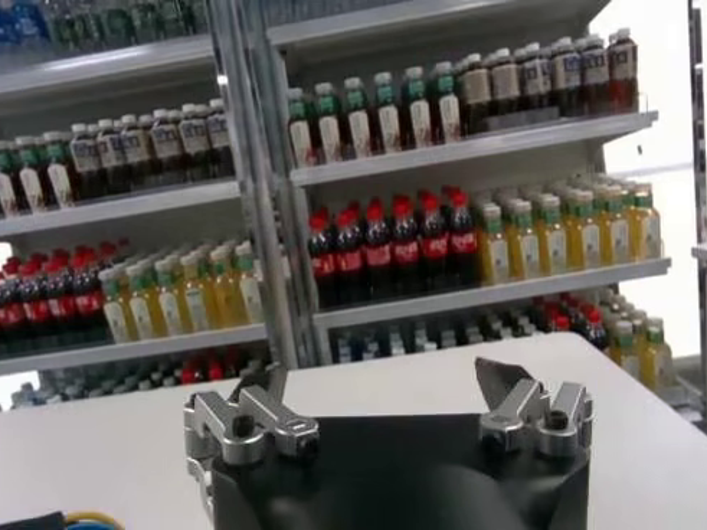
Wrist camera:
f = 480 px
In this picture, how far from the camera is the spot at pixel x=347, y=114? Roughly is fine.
1.2 meters.
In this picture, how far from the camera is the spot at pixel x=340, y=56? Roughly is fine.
1.4 meters.
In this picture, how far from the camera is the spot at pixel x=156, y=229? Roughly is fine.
1.5 meters.
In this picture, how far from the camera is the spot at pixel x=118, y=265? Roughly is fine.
1.3 meters.
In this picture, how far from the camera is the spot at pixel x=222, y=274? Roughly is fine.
1.2 meters.
